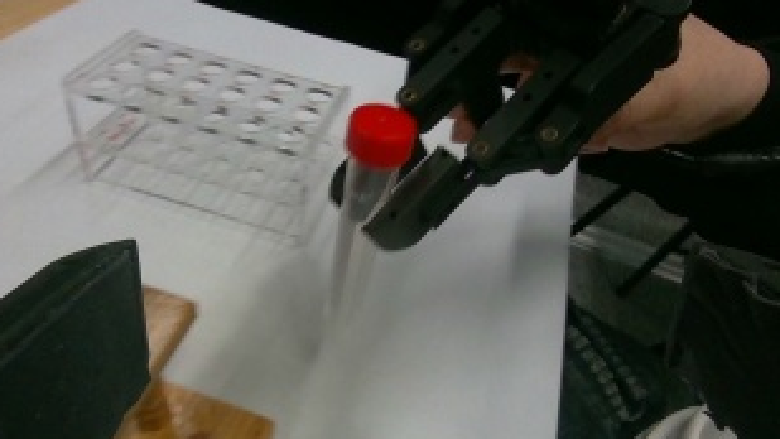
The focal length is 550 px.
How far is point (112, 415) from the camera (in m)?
0.079
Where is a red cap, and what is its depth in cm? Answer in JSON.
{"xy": [384, 129], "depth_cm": 16.5}
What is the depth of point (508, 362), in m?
0.304
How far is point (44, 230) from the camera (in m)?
0.327
